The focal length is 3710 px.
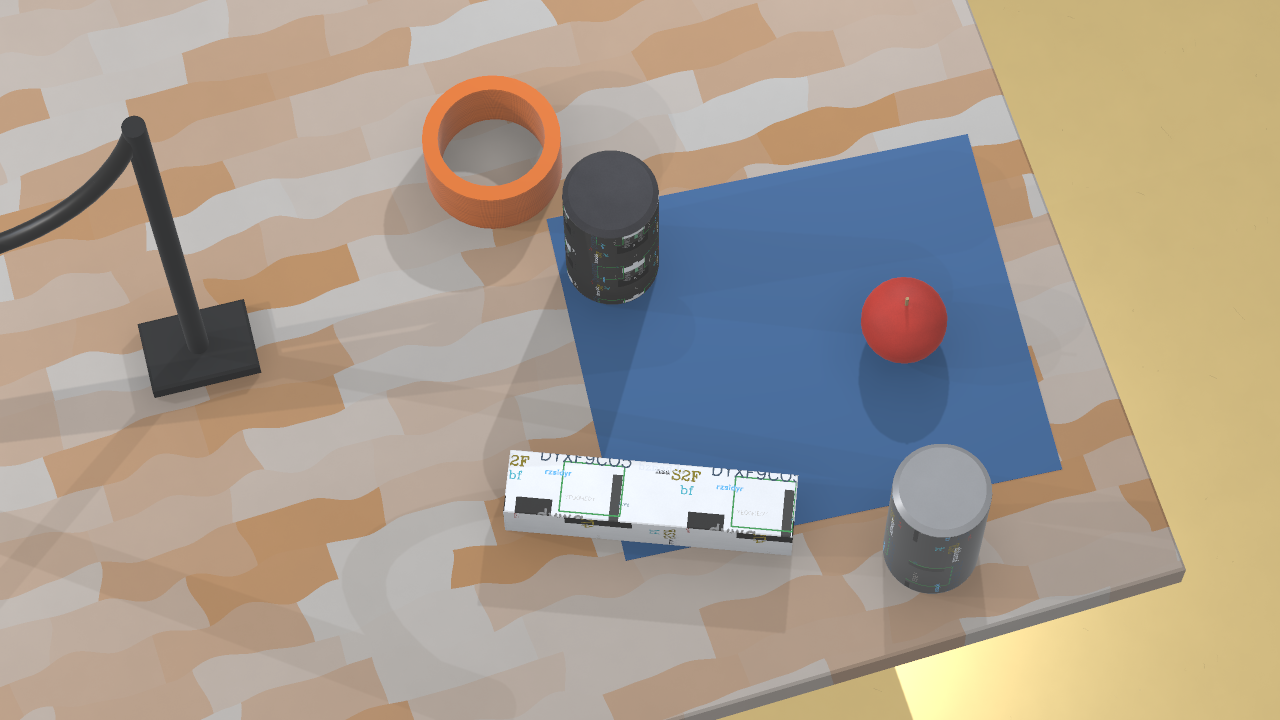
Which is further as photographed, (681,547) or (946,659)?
(946,659)

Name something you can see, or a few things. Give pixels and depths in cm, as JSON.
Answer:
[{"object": "can", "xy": [936, 518], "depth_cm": 243.6}, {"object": "box", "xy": [650, 502], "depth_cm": 253.0}]

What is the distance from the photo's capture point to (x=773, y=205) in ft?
8.719

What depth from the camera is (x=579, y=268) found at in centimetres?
258.8

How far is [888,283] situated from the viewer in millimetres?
2582

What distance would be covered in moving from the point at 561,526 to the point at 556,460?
0.046 meters

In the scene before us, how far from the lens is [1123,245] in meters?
3.674

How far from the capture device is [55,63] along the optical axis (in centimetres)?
270.5

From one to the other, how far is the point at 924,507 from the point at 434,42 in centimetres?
54.3

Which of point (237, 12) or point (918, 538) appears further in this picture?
point (237, 12)

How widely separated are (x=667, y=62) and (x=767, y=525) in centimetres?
38.1

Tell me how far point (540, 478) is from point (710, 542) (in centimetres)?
12.5

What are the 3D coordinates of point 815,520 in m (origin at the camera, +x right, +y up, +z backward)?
(0.121, -0.111, -2.565)

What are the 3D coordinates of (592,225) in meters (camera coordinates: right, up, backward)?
(-0.032, 0.091, -2.518)

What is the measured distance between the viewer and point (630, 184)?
253.0cm

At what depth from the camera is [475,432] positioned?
8.505ft

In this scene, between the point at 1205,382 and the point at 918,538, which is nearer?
the point at 918,538

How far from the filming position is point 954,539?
2441mm
